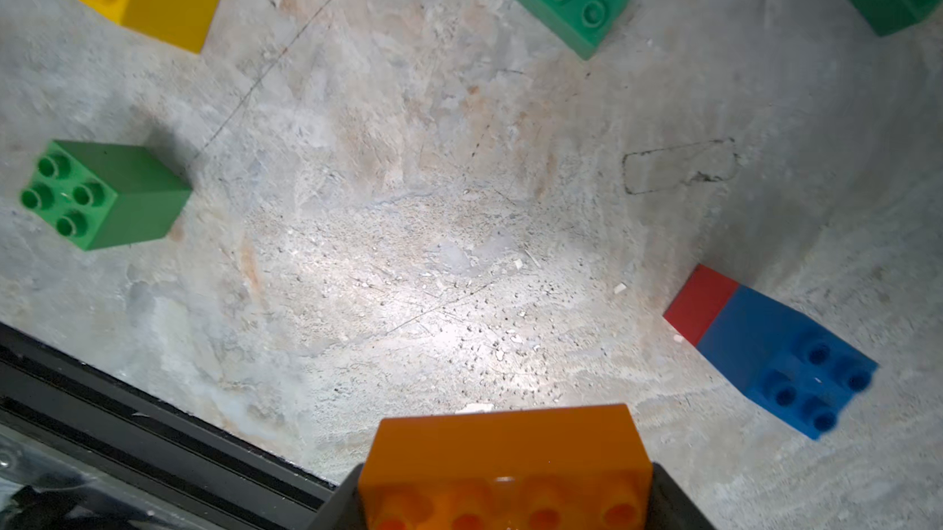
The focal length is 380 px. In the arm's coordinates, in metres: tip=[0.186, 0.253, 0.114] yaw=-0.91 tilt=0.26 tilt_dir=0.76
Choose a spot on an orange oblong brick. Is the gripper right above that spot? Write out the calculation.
Orange oblong brick: pixel (501, 451)
Going straight down, the gripper lands at: (504, 486)
Gap right in the picture ≈ 0.000 m
Gap up in the picture ≈ 0.014 m
Picture right, in the arm's axes = (cos(yaw), sin(yaw)) = (cos(-0.91), sin(-0.91)) = (0.614, -0.790)
Picture up, in the arm's axes = (-sin(yaw), cos(yaw)) = (0.790, 0.614)
Move = gap right × picture right + gap up × picture up = 0.000 × (0.614, -0.790) + 0.014 × (0.790, 0.614) = (0.011, 0.009) m
New position = tip + move = (0.186, 0.253) + (0.011, 0.009) = (0.197, 0.262) m
Length of the move = √(0.011² + 0.009²) = 0.014 m
Lined up (within 0.02 m)? 0.014 < 0.02, so yes
